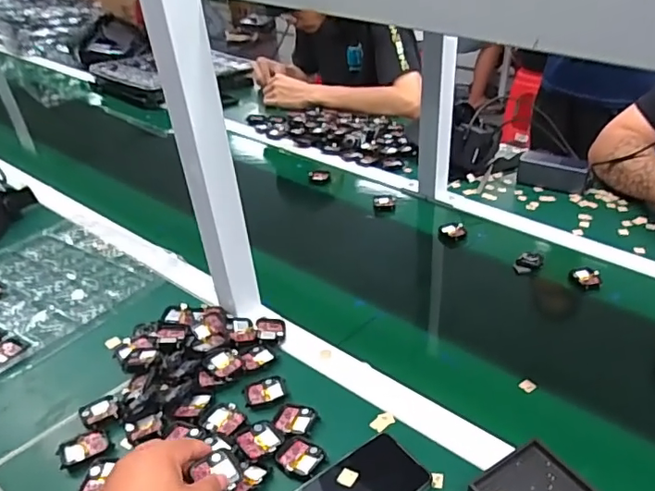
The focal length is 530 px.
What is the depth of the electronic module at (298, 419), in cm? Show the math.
Opposite edges: (273, 419), (317, 419)
True size ≈ 4.7 cm
Size in pixels = 317 - 273 = 44 px
Depth = focal length * true size / size in pixels = 530 * 4.7 / 44 = 56.6 cm
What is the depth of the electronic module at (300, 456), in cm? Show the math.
Opposite edges: (284, 443), (316, 472)
True size ≈ 4.3 cm
Size in pixels = sqrt((316 - 284)^2 + (472 - 443)^2) = 43 px
Depth = focal length * true size / size in pixels = 530 * 4.3 / 43 = 53.0 cm
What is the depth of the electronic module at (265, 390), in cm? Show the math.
Opposite edges: (244, 397), (285, 387)
True size ≈ 4.7 cm
Size in pixels = sqrt((285 - 244)^2 + (397 - 387)^2) = 42 px
Depth = focal length * true size / size in pixels = 530 * 4.7 / 42 = 59.3 cm
